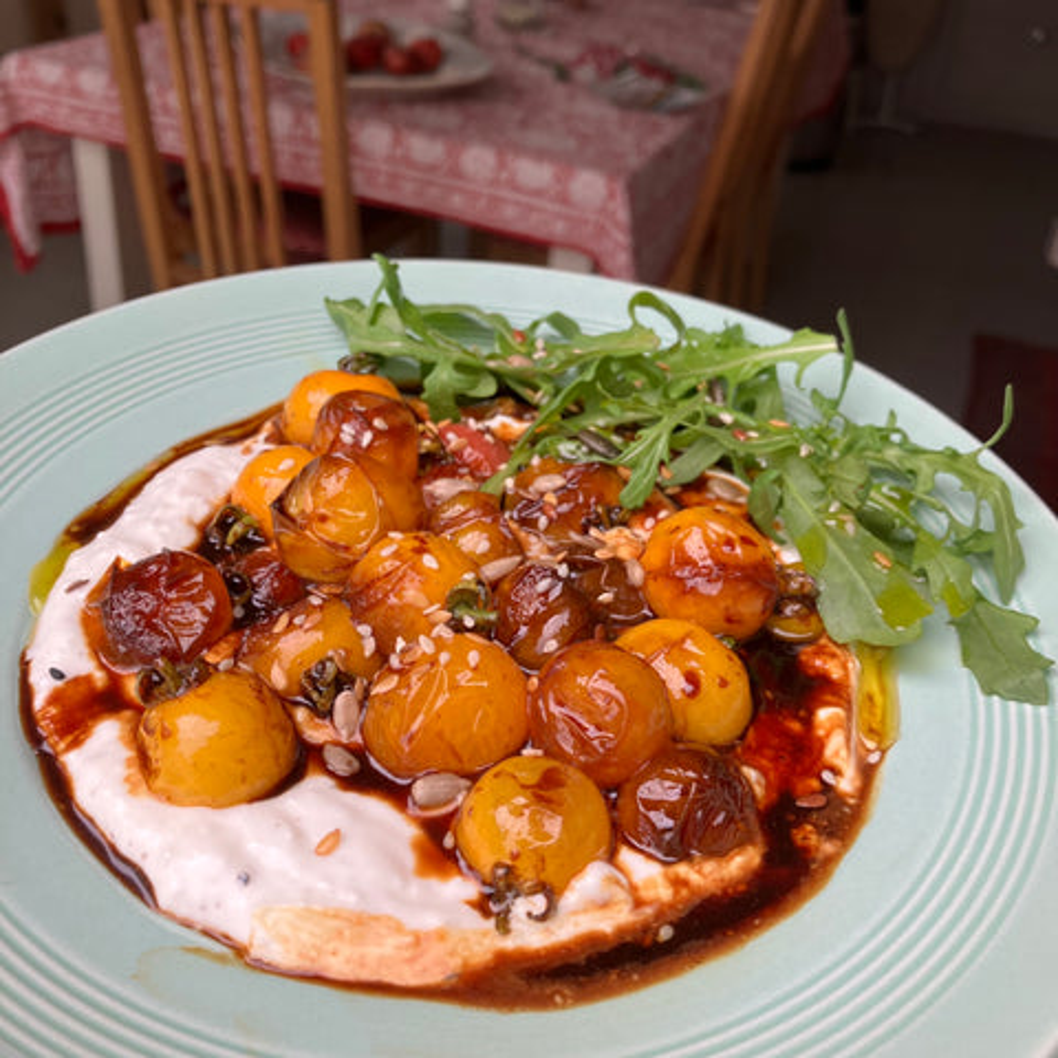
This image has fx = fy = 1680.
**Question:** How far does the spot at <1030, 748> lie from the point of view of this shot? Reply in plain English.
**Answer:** The spot at <1030, 748> is at a depth of 29.8 centimetres.

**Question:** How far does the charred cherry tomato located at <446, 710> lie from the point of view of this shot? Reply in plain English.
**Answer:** The charred cherry tomato located at <446, 710> is at a depth of 28.2 centimetres.

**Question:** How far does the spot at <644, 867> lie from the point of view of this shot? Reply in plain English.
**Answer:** The spot at <644, 867> is at a depth of 27.9 centimetres.

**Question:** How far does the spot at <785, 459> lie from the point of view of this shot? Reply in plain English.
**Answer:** The spot at <785, 459> is at a depth of 35.0 centimetres.

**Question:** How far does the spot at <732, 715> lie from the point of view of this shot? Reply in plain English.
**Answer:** The spot at <732, 715> is at a depth of 30.0 centimetres.

